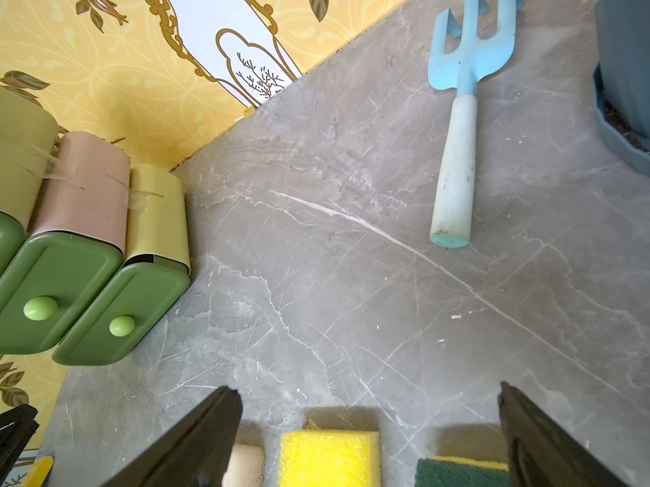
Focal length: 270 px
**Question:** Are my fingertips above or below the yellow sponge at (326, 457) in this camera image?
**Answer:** above

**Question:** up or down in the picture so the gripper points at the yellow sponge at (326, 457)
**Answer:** down

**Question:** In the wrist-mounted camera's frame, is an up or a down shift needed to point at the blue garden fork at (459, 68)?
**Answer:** up

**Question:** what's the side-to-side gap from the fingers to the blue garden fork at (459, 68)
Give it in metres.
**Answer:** right 0.073

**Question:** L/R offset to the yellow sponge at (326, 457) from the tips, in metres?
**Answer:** left 0.023

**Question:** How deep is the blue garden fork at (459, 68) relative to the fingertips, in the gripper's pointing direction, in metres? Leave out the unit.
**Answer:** 0.182

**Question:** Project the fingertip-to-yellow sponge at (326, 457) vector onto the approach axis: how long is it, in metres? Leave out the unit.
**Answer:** 0.039

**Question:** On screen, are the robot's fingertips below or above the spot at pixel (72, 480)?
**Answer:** above

